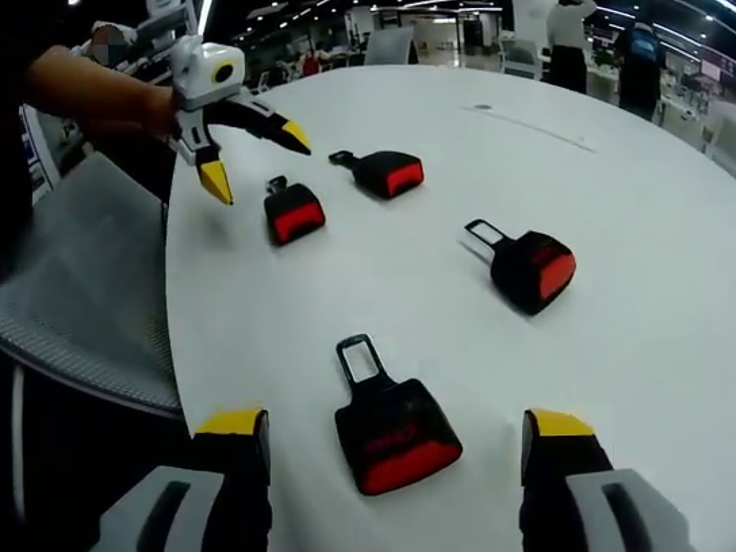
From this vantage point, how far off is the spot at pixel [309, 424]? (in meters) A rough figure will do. 0.14
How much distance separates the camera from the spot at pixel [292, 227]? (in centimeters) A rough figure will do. 25
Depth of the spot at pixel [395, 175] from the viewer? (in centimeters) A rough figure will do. 27
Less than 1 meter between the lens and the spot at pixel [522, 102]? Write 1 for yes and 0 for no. 1
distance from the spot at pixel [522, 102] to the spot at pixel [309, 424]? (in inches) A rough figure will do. 29
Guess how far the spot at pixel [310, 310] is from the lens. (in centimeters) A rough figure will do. 20
